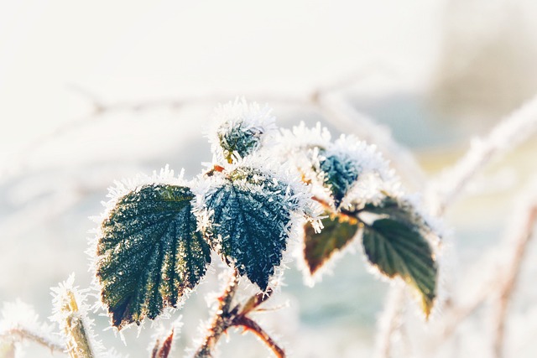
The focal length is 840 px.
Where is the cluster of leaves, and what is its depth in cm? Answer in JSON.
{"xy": [256, 216], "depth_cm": 24.0}
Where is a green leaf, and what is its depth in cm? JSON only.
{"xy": [148, 253], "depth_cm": 24.6}
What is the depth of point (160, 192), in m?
0.246
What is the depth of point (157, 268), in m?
0.245
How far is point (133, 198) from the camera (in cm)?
24.5
